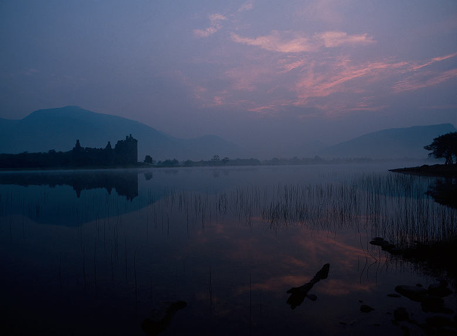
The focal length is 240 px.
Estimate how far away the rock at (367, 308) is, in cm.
403.9
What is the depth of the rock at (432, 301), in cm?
402.7
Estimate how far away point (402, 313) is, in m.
3.766
